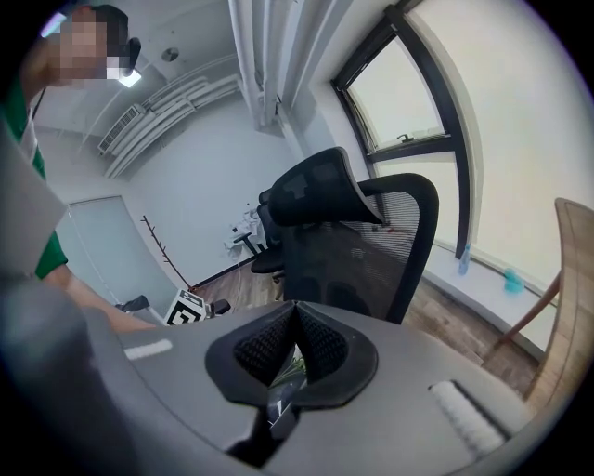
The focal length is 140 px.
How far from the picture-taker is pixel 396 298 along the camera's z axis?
0.24 metres

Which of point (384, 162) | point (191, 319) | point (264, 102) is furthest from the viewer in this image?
point (264, 102)

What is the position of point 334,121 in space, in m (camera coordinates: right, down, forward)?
(0.355, -1.043, 1.098)

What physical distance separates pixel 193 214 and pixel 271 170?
4.790 feet

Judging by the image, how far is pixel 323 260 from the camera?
399 millimetres

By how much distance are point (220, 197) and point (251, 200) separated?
50.7 cm

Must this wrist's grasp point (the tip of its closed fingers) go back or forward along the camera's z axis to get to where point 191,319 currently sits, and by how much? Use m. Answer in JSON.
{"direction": "forward", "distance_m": 0.083}

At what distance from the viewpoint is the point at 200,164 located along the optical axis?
5.946 feet

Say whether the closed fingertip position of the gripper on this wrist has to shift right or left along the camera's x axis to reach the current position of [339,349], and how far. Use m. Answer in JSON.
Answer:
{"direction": "right", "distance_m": 0.028}

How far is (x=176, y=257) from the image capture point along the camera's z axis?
2.09 m

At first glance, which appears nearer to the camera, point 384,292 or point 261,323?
point 261,323

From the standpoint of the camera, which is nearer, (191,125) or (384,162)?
(384,162)

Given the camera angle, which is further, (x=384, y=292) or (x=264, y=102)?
(x=264, y=102)

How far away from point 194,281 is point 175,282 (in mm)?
376

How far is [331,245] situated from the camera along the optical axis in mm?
376

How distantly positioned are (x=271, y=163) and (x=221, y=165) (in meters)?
0.78

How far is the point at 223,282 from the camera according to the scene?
2.21 meters

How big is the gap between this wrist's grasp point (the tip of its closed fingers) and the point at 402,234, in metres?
0.26

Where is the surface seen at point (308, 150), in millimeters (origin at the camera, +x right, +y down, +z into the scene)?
(164, -1152, 1810)

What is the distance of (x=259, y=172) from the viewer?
2031 millimetres

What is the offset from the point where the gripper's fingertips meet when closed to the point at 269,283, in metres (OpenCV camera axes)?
(-0.336, 0.589, 1.573)

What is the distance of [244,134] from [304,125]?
973 millimetres

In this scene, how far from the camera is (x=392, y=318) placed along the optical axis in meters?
0.24

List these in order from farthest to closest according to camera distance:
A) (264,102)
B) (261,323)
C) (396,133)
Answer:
(264,102)
(396,133)
(261,323)

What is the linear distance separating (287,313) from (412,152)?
4.067 feet

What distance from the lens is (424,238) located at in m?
0.21

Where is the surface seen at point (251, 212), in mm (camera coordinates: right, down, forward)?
(-609, -264, 1836)
